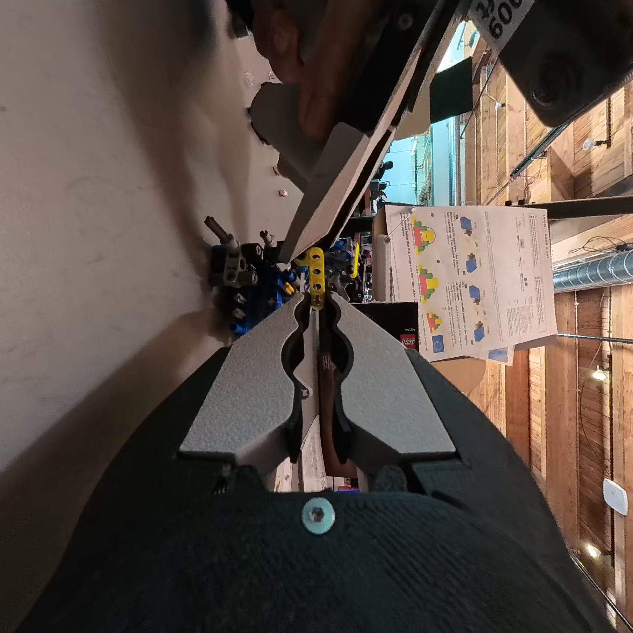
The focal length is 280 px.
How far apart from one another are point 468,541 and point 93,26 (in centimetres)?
16.3

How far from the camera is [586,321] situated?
3.603 meters

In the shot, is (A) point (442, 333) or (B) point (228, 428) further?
(A) point (442, 333)

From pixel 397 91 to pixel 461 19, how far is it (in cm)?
8.8

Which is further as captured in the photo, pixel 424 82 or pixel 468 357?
pixel 468 357

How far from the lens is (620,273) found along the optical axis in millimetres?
2195

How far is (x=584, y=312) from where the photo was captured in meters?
3.618

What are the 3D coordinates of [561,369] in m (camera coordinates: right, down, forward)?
(3.328, 0.732, 3.813)

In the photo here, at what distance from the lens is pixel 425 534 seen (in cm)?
4.7

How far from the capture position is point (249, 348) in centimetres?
9.4

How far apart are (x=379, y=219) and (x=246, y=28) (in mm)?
348

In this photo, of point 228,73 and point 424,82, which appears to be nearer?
point 424,82

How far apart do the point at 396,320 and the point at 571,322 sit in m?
4.738

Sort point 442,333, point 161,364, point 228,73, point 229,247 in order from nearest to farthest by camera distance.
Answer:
point 161,364 → point 229,247 → point 228,73 → point 442,333

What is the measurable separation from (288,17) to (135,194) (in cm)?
11.0

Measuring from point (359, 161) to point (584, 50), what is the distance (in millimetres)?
107

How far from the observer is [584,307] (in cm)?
363.4

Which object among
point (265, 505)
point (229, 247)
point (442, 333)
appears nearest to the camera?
point (265, 505)

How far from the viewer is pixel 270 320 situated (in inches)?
4.24

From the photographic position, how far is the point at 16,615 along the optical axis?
65 mm

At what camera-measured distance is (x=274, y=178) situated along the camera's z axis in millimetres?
245

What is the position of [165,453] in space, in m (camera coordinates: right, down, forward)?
(-0.034, 0.031, 0.063)

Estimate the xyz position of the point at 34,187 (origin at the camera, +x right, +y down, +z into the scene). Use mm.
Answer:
(-71, -32, 71)
